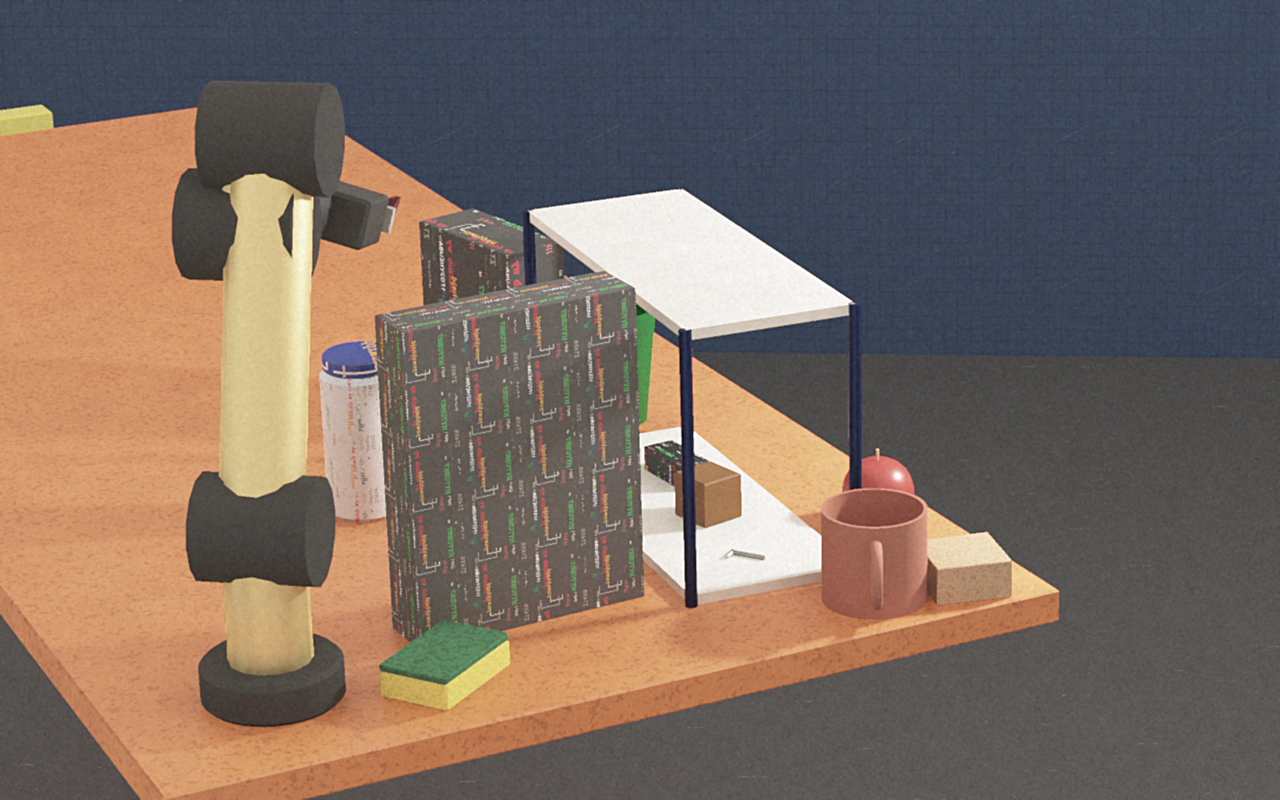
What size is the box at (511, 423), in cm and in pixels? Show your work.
Actual span: about 28.3 cm
Edges: (504, 290), (523, 625)
Span in the image = sqrt((523 - 504)^2 + (625 - 290)^2) = 336 px
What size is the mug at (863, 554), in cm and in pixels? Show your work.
Actual span: about 8.7 cm
Edges: (821, 554), (926, 554)
Span in the image = 926 - 821 = 105 px
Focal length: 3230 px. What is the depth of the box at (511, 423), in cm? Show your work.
Distance from the camera = focal length * actual span / span in the image = 3230 * 28.3 / 336 = 272.1 cm
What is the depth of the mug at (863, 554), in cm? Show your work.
Distance from the camera = focal length * actual span / span in the image = 3230 * 8.7 / 105 = 267.6 cm
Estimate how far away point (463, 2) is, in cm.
593.2
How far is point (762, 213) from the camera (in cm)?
601.0
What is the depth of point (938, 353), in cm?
606.8
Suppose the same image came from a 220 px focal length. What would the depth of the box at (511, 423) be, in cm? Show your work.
Distance from the camera = focal length * actual span / span in the image = 220 * 28.3 / 336 = 18.5 cm
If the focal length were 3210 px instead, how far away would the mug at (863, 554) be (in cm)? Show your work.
Distance from the camera = focal length * actual span / span in the image = 3210 * 8.7 / 105 = 266.0 cm
